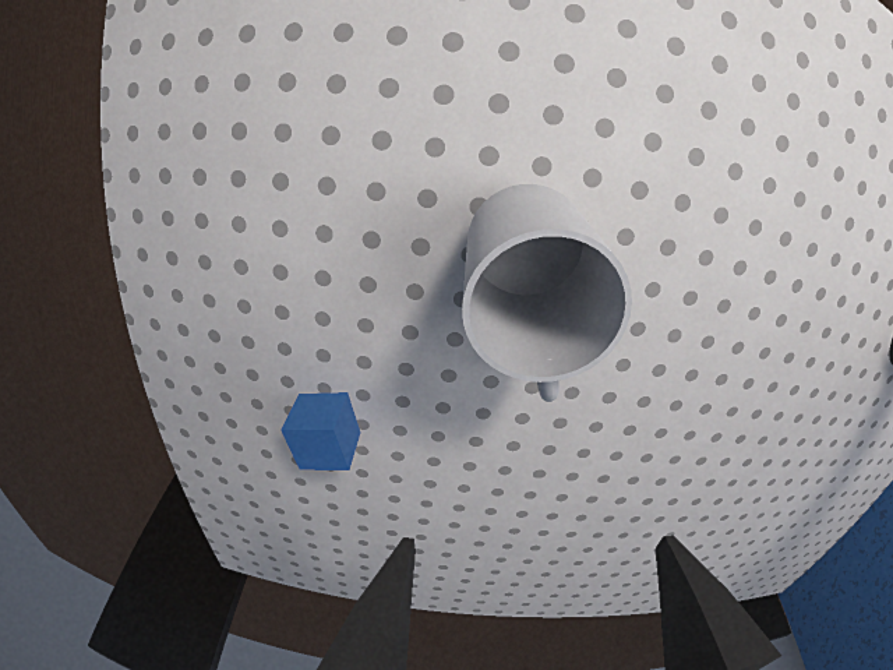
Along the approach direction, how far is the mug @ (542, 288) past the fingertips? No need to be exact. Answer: 19 centimetres.
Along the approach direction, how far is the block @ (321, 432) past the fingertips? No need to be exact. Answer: 14 centimetres.
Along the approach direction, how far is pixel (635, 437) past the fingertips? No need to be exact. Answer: 19 centimetres.
